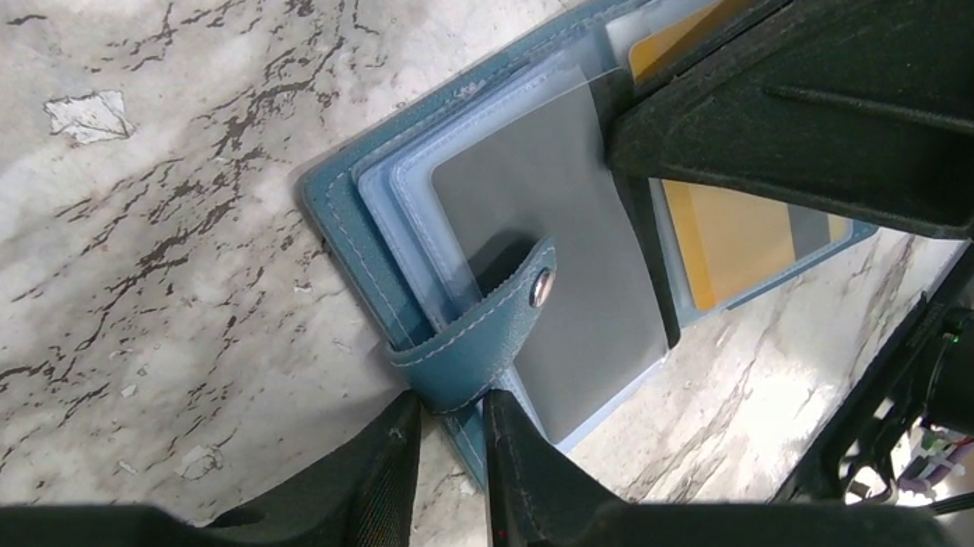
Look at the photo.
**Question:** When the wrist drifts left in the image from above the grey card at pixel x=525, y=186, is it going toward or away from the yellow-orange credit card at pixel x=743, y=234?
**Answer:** away from

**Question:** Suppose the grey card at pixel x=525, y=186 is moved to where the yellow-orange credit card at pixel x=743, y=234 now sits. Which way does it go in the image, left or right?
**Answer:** right

